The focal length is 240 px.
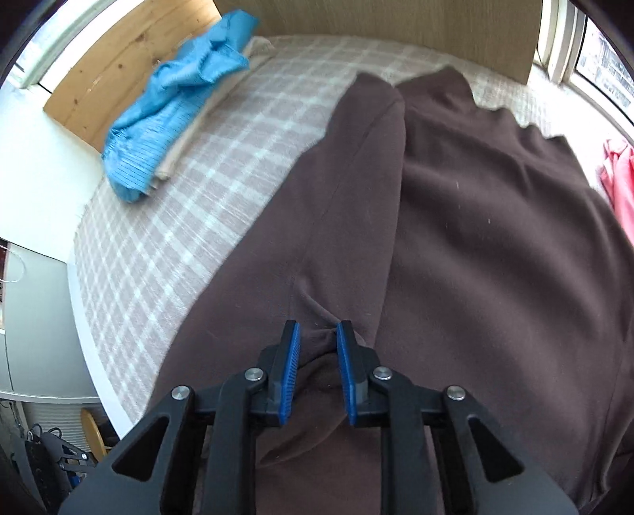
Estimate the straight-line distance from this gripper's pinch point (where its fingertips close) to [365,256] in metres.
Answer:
0.05

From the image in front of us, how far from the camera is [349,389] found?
0.07m

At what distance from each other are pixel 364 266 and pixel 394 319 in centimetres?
3.7

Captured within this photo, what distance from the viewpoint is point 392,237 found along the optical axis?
14.4cm

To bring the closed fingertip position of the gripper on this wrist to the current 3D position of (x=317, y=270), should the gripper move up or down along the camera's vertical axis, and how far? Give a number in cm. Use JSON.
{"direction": "up", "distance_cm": 3.3}

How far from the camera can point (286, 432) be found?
12.4 centimetres

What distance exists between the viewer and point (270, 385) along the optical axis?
7.2 centimetres

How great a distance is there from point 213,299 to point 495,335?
0.637 feet

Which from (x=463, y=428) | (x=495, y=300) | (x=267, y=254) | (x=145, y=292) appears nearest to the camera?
(x=463, y=428)

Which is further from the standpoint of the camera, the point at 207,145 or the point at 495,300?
the point at 207,145

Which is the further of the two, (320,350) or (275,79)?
(275,79)

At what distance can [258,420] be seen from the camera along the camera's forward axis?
63 millimetres

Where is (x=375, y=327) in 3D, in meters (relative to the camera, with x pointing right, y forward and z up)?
(0.033, 0.132, -0.036)

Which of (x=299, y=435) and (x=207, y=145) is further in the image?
(x=207, y=145)

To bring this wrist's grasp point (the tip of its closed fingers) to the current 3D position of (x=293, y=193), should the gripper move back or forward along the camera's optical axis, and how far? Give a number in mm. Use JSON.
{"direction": "forward", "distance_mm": 52}

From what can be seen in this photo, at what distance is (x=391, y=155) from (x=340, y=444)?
198 mm

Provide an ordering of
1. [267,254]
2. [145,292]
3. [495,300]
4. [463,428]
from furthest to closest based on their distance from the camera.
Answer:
[145,292]
[267,254]
[495,300]
[463,428]

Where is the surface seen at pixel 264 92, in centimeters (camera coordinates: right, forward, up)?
(-7.1, 26.1, 23.0)

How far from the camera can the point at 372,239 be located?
0.15 meters

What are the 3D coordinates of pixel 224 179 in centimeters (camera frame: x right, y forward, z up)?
(-9.8, 23.2, 8.9)

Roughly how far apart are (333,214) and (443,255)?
0.254 feet

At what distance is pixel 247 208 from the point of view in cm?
21.0

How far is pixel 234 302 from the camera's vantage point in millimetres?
164

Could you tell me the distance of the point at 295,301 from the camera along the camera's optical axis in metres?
0.15

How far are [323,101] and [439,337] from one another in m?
0.25

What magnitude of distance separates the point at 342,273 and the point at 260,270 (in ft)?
0.19

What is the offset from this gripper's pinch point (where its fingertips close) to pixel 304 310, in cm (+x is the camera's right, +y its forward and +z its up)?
(-0.9, 1.6, 0.9)
